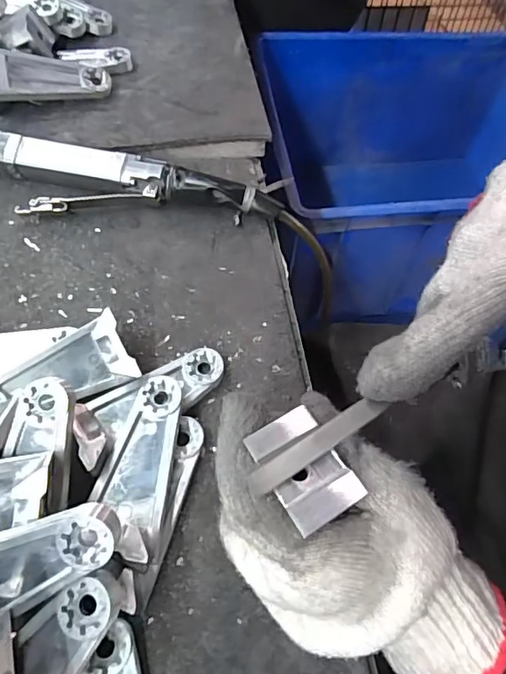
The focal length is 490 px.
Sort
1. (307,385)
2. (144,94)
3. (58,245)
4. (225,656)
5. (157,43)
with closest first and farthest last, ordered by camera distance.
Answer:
(225,656), (307,385), (58,245), (144,94), (157,43)

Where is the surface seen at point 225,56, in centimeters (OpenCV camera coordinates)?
(-2.6, -27.3, 45.8)

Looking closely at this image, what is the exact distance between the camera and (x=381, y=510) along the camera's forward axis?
0.213 metres

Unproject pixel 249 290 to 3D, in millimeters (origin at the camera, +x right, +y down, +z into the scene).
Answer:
(-1, -35, 350)

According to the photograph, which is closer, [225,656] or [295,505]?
[295,505]

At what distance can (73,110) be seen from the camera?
412 millimetres

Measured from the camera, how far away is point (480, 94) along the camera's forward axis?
95.6cm

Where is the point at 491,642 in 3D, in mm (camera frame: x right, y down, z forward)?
(103, 129, 216)

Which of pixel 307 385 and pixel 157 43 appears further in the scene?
pixel 157 43

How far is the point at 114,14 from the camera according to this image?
48.0 cm

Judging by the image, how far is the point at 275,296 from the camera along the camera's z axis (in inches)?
13.71

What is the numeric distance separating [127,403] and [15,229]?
162 millimetres

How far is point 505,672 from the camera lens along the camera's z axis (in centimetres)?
21.3

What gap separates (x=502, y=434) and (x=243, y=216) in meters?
0.246

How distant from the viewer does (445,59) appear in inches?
34.44

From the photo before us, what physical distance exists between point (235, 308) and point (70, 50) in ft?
0.997

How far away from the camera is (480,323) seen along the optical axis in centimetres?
20.0

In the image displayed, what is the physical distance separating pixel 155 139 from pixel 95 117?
60 mm

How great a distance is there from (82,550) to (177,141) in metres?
0.309

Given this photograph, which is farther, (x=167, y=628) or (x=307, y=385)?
(x=307, y=385)

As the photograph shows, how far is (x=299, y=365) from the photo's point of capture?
12.89 inches

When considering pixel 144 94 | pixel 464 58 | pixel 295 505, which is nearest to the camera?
pixel 295 505

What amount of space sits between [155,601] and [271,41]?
2.691ft
